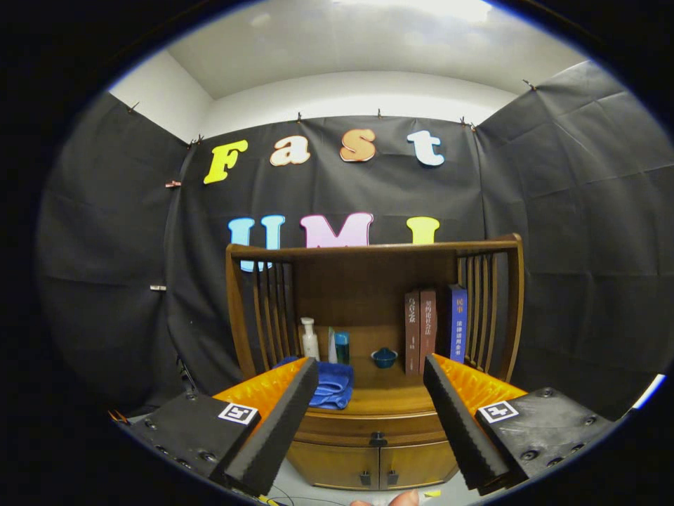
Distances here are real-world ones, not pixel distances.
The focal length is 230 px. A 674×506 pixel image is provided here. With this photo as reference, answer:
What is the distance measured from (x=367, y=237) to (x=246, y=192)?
0.69 meters

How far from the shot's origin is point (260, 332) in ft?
1.56

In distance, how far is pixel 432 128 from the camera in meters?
1.10

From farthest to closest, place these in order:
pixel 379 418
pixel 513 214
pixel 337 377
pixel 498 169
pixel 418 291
pixel 498 169 > pixel 513 214 > pixel 418 291 > pixel 337 377 > pixel 379 418

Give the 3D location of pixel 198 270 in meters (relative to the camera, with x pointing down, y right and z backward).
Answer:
(0.098, -0.747, -1.066)

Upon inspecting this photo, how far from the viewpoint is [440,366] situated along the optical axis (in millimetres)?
112

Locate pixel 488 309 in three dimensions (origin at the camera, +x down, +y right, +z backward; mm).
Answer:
(151, 349, -438)

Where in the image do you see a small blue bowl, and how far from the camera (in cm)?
(384,358), 56.9 cm

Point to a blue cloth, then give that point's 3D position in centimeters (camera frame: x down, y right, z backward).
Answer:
(333, 384), at (31.4, -1.8, -40.9)

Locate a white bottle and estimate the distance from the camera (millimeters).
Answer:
(309, 339), 584 millimeters

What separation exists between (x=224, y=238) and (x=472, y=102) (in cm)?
199.2

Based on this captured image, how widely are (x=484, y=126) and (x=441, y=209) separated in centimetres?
76.5

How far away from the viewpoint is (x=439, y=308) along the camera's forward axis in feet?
2.01

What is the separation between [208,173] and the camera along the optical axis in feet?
3.80

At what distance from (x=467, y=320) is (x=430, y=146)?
105.2 cm

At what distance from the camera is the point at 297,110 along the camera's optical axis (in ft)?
4.07

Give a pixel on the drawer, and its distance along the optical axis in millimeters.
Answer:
(373,427), 323 millimeters

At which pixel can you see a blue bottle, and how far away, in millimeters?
(342, 347), 566 millimeters

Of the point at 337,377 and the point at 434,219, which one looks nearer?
the point at 337,377

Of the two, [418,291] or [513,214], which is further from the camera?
[513,214]

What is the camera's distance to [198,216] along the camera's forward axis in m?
1.11

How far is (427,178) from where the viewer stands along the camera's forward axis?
1.03 meters
